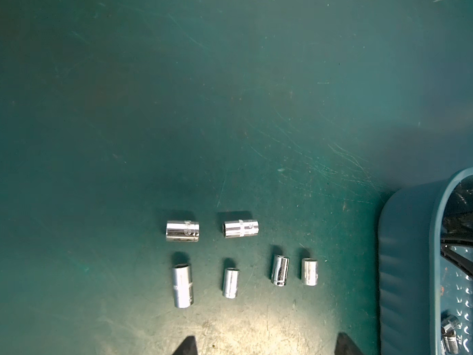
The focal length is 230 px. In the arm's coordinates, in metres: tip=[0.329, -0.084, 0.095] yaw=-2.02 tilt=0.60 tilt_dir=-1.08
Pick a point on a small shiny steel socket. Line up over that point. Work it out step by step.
Small shiny steel socket: pixel (182, 281)
Going straight down, the gripper lands at: (229, 274)
Offset right in the picture ~ -0.031 m
Offset up in the picture ~ 0.000 m
Picture right, in the arm's axes = (cos(yaw), sin(yaw)) = (cos(-2.02), sin(-2.02)) = (-0.434, -0.901)
Picture up, in the arm's axes = (-sin(yaw), cos(yaw)) = (0.901, -0.434)
Move = offset right * picture right + offset up * picture up = -0.031 * (-0.434, -0.901) + 0.000 * (0.901, -0.434) = (0.013, 0.028) m
Goal = tip + move = (0.329, -0.084) + (0.013, 0.028) = (0.342, -0.056) m
Length of the move = sqrt(0.013**2 + 0.028**2) = 0.031 m
Already lined up (within 0.02 m)? 0.031 >= 0.02, so no
